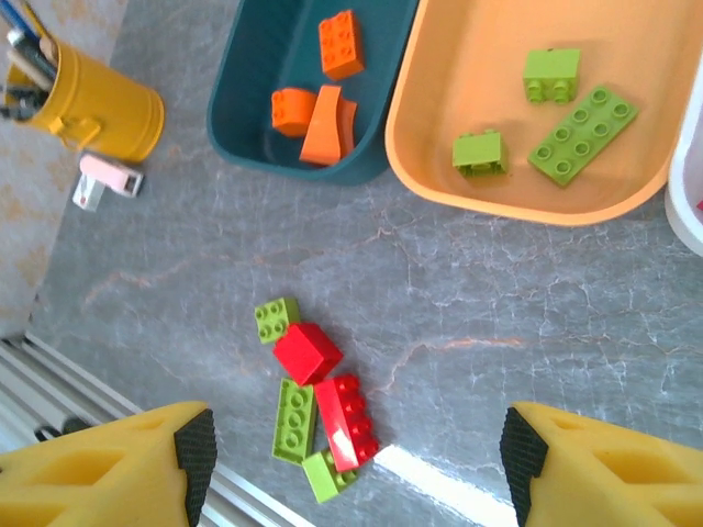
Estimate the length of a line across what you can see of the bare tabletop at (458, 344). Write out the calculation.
Physical size ≈ 52.8 cm
Endpoints: (133, 201), (671, 439)
Size in pixels = √((671 - 133)² + (439 - 201)²) = 588 px
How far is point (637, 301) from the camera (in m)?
0.263
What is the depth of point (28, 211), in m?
0.581
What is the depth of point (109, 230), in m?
0.504
